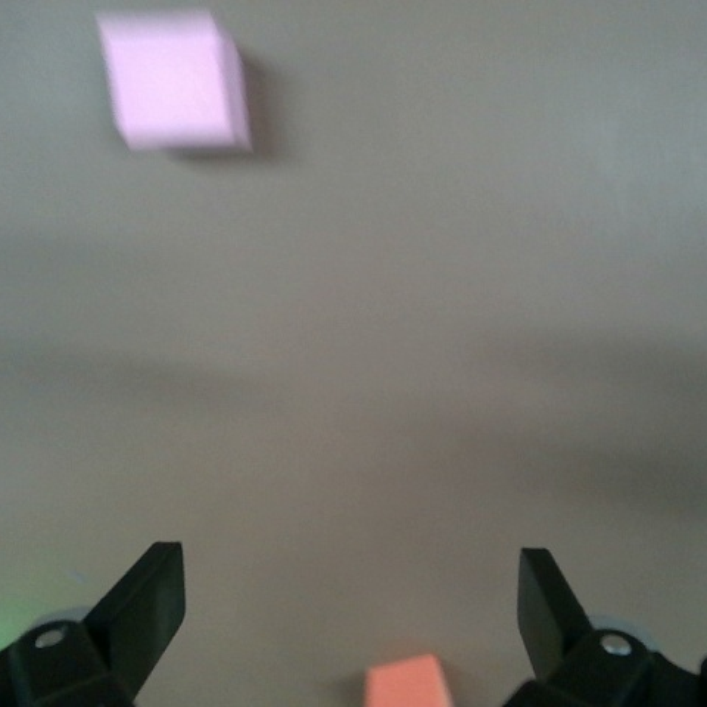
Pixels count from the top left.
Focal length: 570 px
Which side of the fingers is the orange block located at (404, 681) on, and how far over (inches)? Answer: From here, 0.9in right.
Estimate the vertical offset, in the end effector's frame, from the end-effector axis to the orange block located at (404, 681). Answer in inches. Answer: Move the gripper 9.1in down.
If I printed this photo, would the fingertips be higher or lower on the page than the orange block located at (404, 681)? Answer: In the photo, the fingertips appear higher than the orange block located at (404, 681).
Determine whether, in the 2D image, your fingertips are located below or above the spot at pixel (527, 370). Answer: In the 2D image, the fingertips are below the spot at pixel (527, 370).
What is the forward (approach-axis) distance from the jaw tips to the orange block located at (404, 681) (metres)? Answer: 0.289m along the approach axis.
